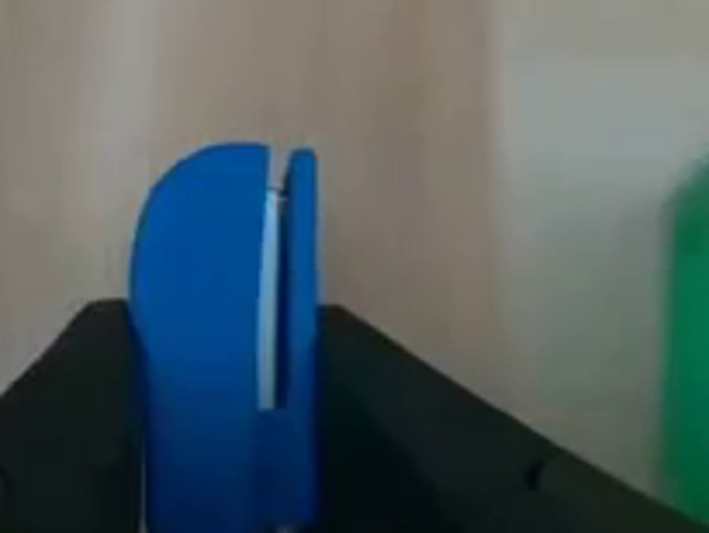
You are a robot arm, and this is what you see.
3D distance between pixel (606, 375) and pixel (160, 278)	0.05 m
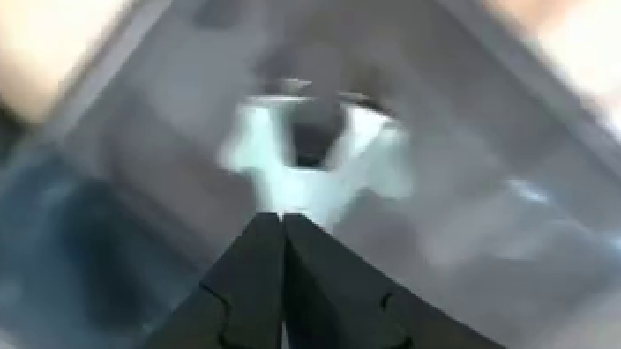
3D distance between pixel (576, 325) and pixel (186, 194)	0.15 m
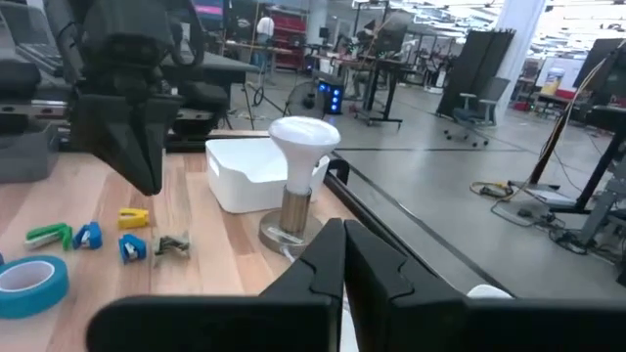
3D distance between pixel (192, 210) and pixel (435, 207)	2.50 m
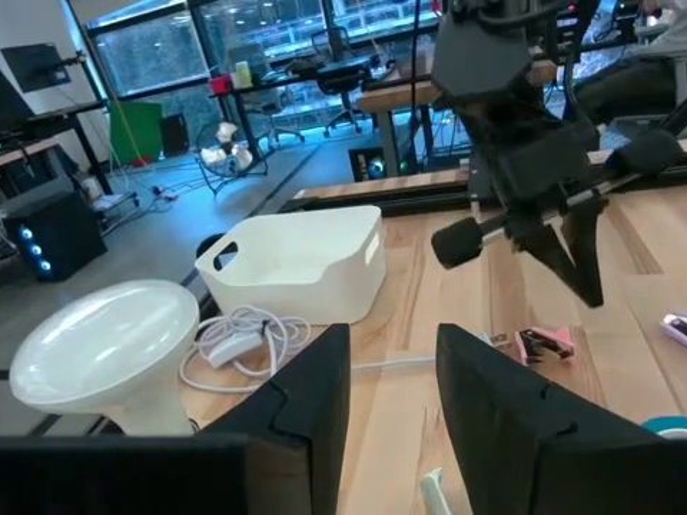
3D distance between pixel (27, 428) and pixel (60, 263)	1.59 m
